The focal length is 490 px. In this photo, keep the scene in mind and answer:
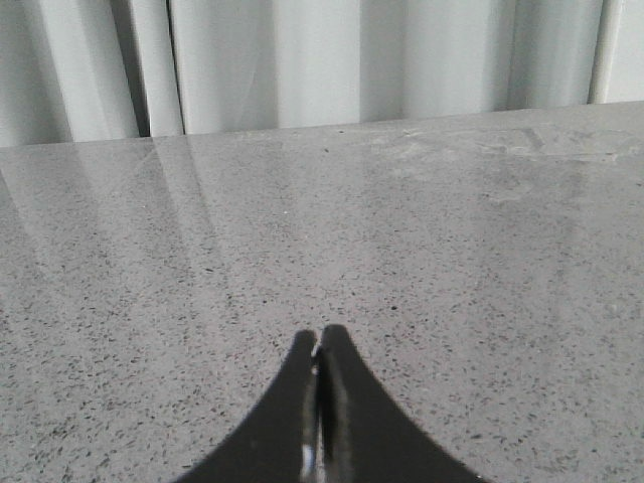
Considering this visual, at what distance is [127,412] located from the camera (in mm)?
219

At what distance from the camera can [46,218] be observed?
1.395 feet

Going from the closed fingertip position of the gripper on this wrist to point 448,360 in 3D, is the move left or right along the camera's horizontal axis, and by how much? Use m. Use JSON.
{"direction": "right", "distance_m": 0.058}

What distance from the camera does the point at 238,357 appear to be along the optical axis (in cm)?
24.6

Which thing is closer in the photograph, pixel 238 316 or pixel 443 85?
pixel 238 316

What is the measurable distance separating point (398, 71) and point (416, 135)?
119 millimetres

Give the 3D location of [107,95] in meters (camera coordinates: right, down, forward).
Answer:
(-0.265, -0.169, 0.626)

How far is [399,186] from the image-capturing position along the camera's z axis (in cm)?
43.7

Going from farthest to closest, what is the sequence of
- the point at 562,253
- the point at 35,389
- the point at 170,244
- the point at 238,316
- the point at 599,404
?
the point at 170,244, the point at 562,253, the point at 238,316, the point at 35,389, the point at 599,404

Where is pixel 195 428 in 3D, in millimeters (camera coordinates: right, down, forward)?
(-51, 83, 208)

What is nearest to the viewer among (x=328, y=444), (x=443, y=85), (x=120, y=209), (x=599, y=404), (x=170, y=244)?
(x=328, y=444)

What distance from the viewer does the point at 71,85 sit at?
630 millimetres

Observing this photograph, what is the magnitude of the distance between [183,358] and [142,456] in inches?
2.23

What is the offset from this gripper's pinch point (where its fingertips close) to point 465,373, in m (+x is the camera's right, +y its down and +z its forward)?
(0.063, 0.033, 0.109)

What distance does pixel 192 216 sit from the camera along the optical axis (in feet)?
1.34

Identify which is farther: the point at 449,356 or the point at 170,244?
the point at 170,244

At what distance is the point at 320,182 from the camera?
461 millimetres

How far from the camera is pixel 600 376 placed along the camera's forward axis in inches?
8.61

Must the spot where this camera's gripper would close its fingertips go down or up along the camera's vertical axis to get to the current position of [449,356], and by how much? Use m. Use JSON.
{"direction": "down", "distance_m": 0.028}

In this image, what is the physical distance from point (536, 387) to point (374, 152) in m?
0.35

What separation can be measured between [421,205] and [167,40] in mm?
395

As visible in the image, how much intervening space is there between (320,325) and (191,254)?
127 mm

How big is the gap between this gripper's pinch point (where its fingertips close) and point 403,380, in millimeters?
119

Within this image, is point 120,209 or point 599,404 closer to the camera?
point 599,404

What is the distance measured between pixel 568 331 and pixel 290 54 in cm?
49.6

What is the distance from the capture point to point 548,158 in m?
0.47

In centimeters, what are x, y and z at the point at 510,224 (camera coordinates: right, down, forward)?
(13.7, -0.4, 35.6)
